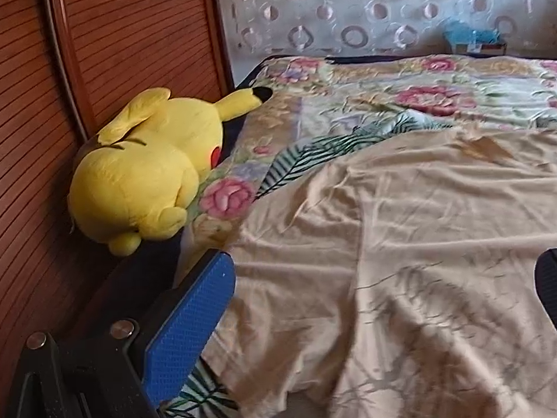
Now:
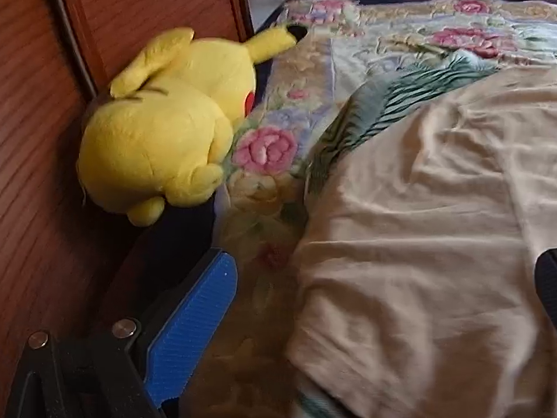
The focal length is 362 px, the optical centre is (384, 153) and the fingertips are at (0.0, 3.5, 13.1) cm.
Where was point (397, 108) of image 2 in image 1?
[302, 168]
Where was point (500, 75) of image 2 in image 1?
[394, 139]
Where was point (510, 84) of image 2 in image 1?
[400, 147]
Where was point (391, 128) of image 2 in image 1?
[289, 184]
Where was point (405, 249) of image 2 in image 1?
[270, 270]
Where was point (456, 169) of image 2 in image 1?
[326, 217]
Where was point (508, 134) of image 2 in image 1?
[378, 190]
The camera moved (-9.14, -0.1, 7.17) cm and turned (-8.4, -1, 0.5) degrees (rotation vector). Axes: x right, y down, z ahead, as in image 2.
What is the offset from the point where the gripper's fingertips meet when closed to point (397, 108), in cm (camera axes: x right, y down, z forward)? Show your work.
In image 1: (302, 168)
Lens distortion: small
Without the rotation = (302, 168) rotated by (8.4, 1, -0.5) degrees = (308, 116)
Parallax in x = 308 − 397 = -89 px
Pixels from centre = 308 − 384 = -76 px
Depth = (focal length × move right − pixels from centre × move ahead) / parallax = (362 × (-9.14) − (-76) × 7.17) / (-89) = (-3308.68 − (-544.92)) / (-89) = -2763.76 / (-89) = 31.1 cm
Right of the camera = (x − centre x) × depth / focal length = (397 − 384) × 31.1 / 362 = 1.1 cm
Down from the camera = (y − centre y) × depth / focal length = (108 − 153) × 31.1 / 362 = -3.9 cm
Offset = (right, down, depth) − fingertips = (1.1, -3.9, 31.1) − (0.0, 3.5, 13.1) = (1.1, -7.4, 18.0) cm
If I closed now, would that point be between the fingertips? no
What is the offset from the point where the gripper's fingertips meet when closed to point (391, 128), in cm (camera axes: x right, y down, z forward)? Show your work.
In image 1: (289, 184)
Lens distortion: small
Without the rotation = (289, 184) rotated by (8.4, 1, -0.5) degrees = (296, 132)
Parallax in x = 296 − 391 = -95 px
Pixels from centre = 296 − 384 = -88 px
Depth = (focal length × move right − pixels from centre × move ahead) / parallax = (362 × (-9.14) − (-88) × 7.17) / (-95) = (-3308.68 − (-630.96)) / (-95) = -2677.72 / (-95) = 28.2 cm
Right of the camera = (x − centre x) × depth / focal length = (391 − 384) × 28.2 / 362 = 0.5 cm
Down from the camera = (y − centre y) × depth / focal length = (128 − 153) × 28.2 / 362 = -1.9 cm
Offset = (right, down, depth) − fingertips = (0.5, -1.9, 28.2) − (0.0, 3.5, 13.1) = (0.5, -5.4, 15.1) cm
If I closed now, would that point be between the fingertips? no
